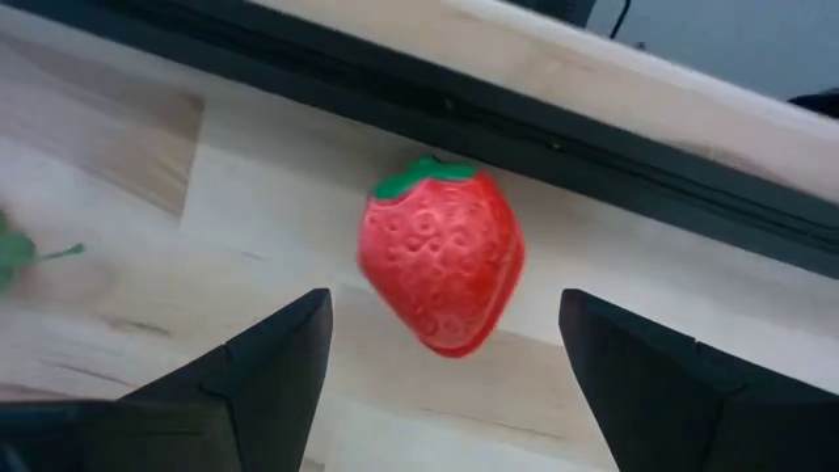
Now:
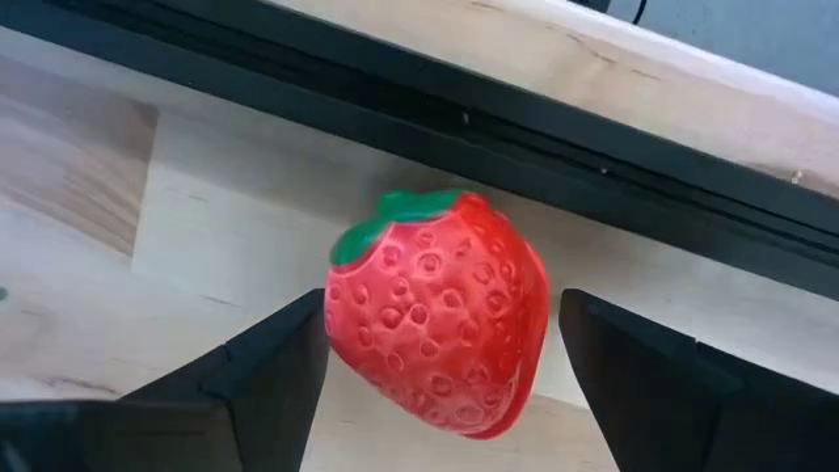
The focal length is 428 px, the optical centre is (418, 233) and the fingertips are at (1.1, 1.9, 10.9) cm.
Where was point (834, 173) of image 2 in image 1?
[741, 150]
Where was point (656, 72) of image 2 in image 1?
[603, 70]
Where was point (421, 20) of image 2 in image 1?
[415, 28]
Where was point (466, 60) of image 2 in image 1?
[451, 61]
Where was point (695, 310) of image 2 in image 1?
[639, 258]
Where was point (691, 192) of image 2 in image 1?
[628, 163]
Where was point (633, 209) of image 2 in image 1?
[584, 177]
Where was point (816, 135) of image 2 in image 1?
[730, 121]
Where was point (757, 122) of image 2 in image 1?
[682, 109]
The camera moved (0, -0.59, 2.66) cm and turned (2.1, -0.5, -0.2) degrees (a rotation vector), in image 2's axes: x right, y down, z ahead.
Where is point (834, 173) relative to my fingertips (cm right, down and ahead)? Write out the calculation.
Match in image 1: (741, 150)
Lens distortion: small
Without the rotation = (741, 150) rotated by (-2.1, 0.5, 0.2) degrees = (745, 167)
Disparity in x = 745 − 834 = -89 px
Pixels from centre = 745 − 418 = 327 px
Depth = (focal length × move right − pixels from centre × move ahead) / disparity = (428 × 0 − 327 × 2.66) / (-89) = (0 − 869.82) / (-89) = -869.82 / (-89) = 9.8 cm
Right of the camera = (x − centre x) × depth / focal length = (834 − 418) × 9.8 / 428 = 9.5 cm
Down from the camera = (y − centre y) × depth / focal length = (173 − 233) × 9.8 / 428 = -1.4 cm
Offset = (right, down, depth) − fingertips = (9.5, -1.4, 9.8) − (1.1, 1.9, 10.9) = (8.4, -3.3, -1.1) cm
Between the fingers? no
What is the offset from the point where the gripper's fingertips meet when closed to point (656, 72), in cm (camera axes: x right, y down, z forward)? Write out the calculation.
Match in image 1: (603, 70)
Lens distortion: small
Without the rotation = (603, 70) rotated by (-2.1, 0.5, 0.2) degrees = (606, 88)
Disparity in x = 606 − 656 = -50 px
Pixels from centre = 606 − 418 = 188 px
Depth = (focal length × move right − pixels from centre × move ahead) / disparity = (428 × 0 − 188 × 2.66) / (-50) = (0 − 500.08) / (-50) = -500.08 / (-50) = 10.0 cm
Right of the camera = (x − centre x) × depth / focal length = (656 − 418) × 10.0 / 428 = 5.6 cm
Down from the camera = (y − centre y) × depth / focal length = (72 − 233) × 10.0 / 428 = -3.8 cm
Offset = (right, down, depth) − fingertips = (5.6, -3.8, 10.0) − (1.1, 1.9, 10.9) = (4.5, -5.7, -0.9) cm
Between the fingers? no
